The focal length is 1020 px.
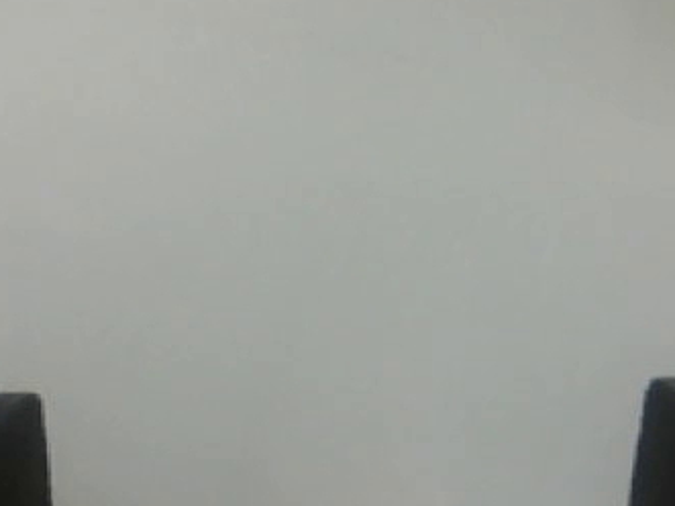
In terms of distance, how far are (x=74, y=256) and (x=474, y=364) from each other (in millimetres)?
151

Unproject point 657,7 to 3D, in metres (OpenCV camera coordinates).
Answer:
(0.142, -0.109, 0.448)

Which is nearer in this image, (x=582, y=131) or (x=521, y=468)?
(x=521, y=468)

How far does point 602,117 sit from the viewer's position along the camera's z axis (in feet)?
1.366

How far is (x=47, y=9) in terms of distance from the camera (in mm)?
440

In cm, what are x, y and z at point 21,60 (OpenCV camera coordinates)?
(-13.3, -8.1, 42.5)

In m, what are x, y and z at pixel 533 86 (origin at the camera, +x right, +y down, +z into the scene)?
(0.082, -0.070, 0.424)

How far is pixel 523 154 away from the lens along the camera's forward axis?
40.6 centimetres

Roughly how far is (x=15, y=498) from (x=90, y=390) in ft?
0.820

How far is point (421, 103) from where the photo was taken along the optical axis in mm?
419

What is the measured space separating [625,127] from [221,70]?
168 millimetres

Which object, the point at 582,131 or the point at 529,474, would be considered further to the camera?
the point at 582,131

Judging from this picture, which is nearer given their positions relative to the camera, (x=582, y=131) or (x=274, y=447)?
(x=274, y=447)

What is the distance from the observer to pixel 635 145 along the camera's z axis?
1.344ft

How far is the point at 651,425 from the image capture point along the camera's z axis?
0.117 m

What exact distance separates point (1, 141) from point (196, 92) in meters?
0.080

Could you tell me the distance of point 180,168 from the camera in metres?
0.399

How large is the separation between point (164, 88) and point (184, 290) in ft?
0.314

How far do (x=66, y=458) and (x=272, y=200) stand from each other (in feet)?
0.394

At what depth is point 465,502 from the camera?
0.336m

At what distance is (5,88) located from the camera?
0.418m
